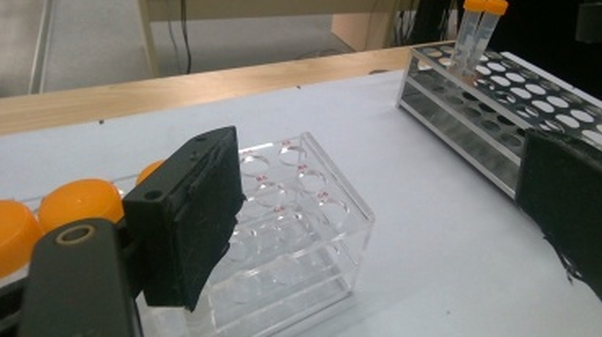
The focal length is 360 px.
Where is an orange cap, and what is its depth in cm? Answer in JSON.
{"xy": [18, 231], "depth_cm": 9.7}
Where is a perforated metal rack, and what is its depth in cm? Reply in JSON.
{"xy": [478, 111], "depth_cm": 33.2}
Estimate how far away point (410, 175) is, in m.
0.321
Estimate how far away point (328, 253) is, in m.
0.207
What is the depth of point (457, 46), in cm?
38.2
